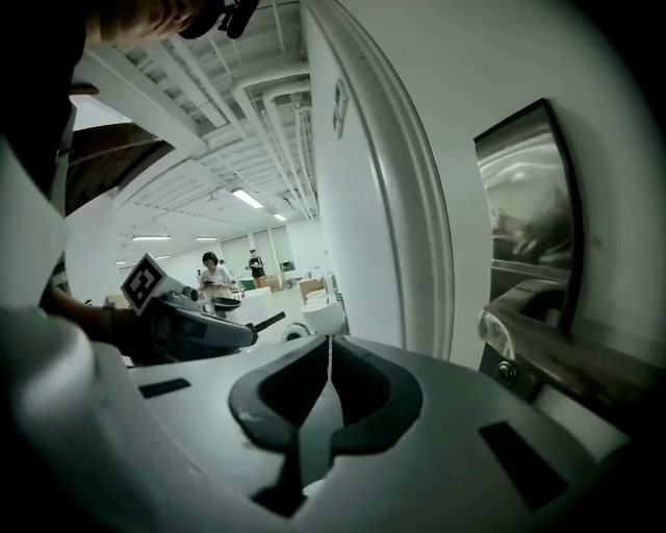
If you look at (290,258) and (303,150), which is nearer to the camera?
(303,150)

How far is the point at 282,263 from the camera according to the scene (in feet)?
15.331

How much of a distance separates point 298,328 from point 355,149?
180.8 cm

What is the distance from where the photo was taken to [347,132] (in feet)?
1.287

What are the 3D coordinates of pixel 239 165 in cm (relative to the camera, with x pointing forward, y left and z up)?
(194.5, 138.7, 144.0)

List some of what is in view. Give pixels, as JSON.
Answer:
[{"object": "handle", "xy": [541, 345]}]

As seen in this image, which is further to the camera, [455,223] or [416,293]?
[416,293]

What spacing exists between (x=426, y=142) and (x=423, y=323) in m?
0.248

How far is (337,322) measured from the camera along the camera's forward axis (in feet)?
7.463

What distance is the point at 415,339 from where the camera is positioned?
0.232m

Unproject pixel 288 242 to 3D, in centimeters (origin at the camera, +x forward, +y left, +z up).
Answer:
(464.0, 131.9, 57.4)

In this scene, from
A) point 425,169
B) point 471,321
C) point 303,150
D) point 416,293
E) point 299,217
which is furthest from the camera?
point 299,217

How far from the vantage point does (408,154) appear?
0.171 meters

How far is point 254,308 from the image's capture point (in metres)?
3.148

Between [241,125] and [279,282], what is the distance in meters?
4.105

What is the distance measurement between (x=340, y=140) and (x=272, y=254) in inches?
179.15

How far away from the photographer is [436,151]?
133 mm

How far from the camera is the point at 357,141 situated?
335 mm
